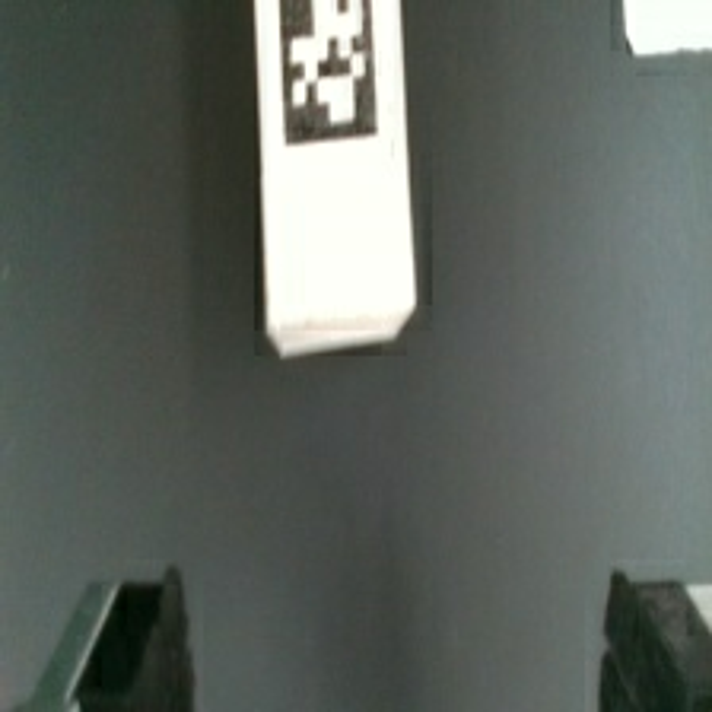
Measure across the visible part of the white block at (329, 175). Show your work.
Actual span ≈ 3.0 cm
Endpoints: (261, 178), (407, 173)
Span in the image = √((407 − 261)² + (178 − 173)²) = 146 px
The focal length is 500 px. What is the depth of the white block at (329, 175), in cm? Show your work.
Distance from the camera = focal length × actual span ÷ span in the image = 500 × 3.0 ÷ 146 = 10.3 cm
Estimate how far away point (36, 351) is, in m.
0.127
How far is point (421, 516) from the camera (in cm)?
13.0
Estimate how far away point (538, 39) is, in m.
0.139
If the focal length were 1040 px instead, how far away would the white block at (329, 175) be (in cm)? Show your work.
Distance from the camera = focal length × actual span ÷ span in the image = 1040 × 3.0 ÷ 146 = 21.4 cm
